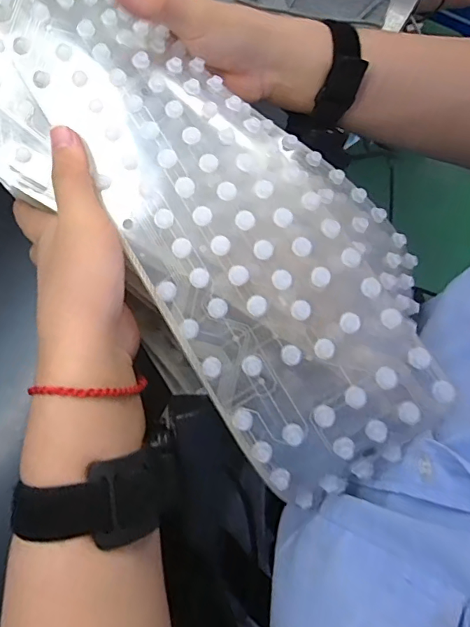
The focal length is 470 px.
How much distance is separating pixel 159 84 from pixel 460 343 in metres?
0.225

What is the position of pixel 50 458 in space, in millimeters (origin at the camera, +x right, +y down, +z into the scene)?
(-87, 62, 227)

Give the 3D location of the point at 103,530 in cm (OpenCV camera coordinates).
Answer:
(-6.2, 9.1, 23.1)

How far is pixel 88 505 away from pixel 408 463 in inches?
6.46

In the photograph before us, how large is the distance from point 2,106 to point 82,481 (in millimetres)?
206

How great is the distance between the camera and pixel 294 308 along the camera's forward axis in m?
0.264

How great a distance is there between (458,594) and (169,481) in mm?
128

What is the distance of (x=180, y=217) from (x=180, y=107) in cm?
6.5

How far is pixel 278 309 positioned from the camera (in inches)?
10.51

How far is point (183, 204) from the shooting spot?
251mm

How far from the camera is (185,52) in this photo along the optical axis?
0.275 metres

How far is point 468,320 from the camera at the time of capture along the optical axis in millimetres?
287

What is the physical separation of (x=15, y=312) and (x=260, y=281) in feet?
0.705

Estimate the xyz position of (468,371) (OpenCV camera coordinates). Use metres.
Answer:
(0.119, 0.023, 0.276)

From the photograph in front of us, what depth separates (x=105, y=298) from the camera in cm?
23.6

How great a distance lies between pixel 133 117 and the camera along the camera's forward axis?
0.797 ft

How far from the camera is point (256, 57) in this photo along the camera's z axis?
11.16 inches

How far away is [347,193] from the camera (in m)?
0.312
